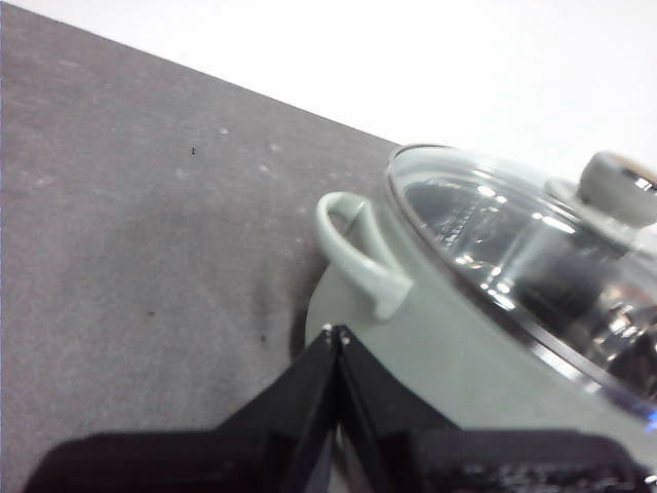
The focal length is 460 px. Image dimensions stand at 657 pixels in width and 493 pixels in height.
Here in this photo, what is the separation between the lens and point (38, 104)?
42.7cm

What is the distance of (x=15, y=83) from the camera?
44.0cm

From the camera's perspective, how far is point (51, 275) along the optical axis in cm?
28.0

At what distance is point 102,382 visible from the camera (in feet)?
0.788

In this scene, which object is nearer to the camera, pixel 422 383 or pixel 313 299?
pixel 422 383

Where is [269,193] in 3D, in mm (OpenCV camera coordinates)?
(-68, -55, 475)

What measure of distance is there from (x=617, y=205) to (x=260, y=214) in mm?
291

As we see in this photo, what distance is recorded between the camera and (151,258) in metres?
0.327

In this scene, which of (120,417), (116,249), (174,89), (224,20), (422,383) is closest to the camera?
(422,383)

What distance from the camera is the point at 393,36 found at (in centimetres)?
70.8

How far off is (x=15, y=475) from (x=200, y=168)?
314 mm

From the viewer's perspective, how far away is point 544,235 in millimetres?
315

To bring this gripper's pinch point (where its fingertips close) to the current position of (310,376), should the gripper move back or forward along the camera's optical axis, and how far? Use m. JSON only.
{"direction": "back", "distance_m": 0.035}

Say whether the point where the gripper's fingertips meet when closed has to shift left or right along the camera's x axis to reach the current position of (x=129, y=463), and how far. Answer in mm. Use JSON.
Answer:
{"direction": "left", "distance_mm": 23}

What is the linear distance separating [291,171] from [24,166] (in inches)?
10.42

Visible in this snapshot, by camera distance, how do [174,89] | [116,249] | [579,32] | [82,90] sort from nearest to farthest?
[116,249] → [82,90] → [174,89] → [579,32]

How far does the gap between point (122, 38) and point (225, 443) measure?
28.61 inches

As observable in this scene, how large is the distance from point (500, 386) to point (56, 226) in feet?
0.955

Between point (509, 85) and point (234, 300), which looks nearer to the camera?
point (234, 300)

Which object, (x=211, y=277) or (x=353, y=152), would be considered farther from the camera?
(x=353, y=152)

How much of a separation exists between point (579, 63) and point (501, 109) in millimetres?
140

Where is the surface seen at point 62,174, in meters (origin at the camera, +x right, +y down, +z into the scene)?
(-0.211, -0.056, 0.361)

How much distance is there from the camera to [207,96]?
2.030 feet

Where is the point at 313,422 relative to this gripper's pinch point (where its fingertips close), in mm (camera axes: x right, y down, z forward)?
(-4, 5, -47)

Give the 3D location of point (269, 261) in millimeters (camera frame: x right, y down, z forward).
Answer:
(-55, 12, 382)

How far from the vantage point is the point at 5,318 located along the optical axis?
24.5 centimetres

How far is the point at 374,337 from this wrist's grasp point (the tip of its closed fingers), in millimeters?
99
